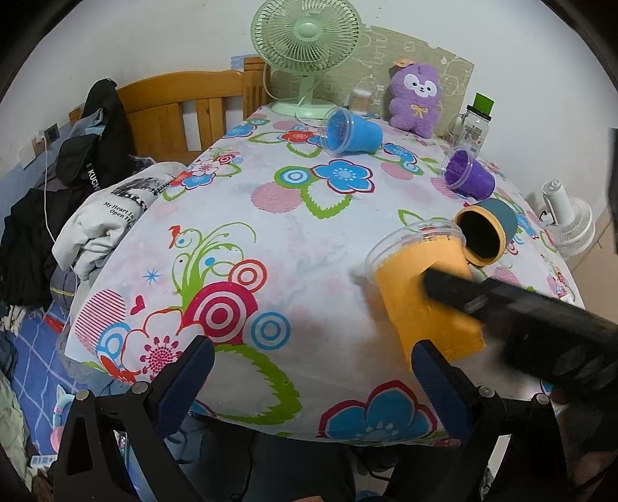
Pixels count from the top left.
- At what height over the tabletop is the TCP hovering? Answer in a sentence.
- I'd estimate 2.5 centimetres.
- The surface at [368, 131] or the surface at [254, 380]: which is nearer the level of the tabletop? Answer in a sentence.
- The surface at [254, 380] is lower.
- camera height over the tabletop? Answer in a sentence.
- The camera is at 14.8 centimetres.
